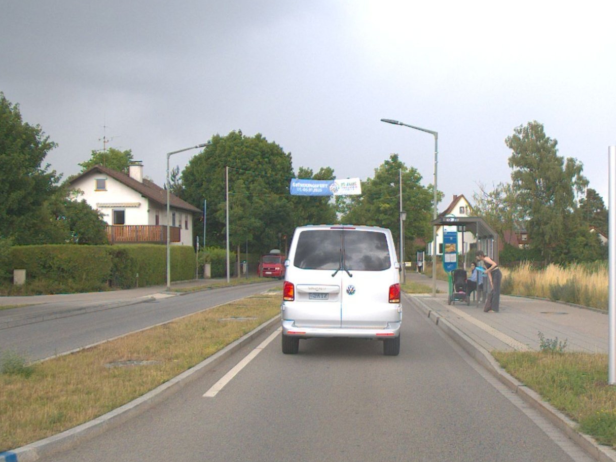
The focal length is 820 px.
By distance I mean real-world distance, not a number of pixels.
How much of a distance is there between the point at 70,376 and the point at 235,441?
12.5ft

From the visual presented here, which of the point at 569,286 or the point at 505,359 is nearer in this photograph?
the point at 505,359

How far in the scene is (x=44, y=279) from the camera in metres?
37.8

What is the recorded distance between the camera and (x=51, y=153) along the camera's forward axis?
2449 centimetres

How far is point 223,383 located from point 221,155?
2739 inches

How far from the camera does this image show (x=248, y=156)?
77841 mm

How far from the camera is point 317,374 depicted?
1083 centimetres

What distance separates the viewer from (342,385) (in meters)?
9.70

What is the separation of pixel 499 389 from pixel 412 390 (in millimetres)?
1018

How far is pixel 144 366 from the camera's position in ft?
35.4

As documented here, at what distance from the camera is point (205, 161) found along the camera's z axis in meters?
81.1

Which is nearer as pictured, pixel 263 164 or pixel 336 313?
pixel 336 313

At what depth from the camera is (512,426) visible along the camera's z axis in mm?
7185

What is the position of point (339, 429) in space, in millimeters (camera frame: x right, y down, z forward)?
(283, 1705, 7349)

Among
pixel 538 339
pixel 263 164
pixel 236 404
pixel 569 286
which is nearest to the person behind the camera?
pixel 236 404

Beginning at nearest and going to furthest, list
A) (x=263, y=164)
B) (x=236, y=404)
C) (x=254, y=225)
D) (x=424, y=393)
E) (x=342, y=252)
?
(x=236, y=404) < (x=424, y=393) < (x=342, y=252) < (x=254, y=225) < (x=263, y=164)

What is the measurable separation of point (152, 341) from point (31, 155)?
11763 millimetres

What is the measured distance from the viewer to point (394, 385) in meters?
9.76

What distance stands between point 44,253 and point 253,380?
2972 cm

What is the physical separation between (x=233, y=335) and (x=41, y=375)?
4754mm

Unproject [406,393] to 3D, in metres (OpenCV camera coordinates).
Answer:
(1.11, 1.73, 9.08)

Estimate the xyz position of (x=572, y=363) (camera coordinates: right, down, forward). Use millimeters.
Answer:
(3419, 1638, 10346)

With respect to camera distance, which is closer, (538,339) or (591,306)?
(538,339)
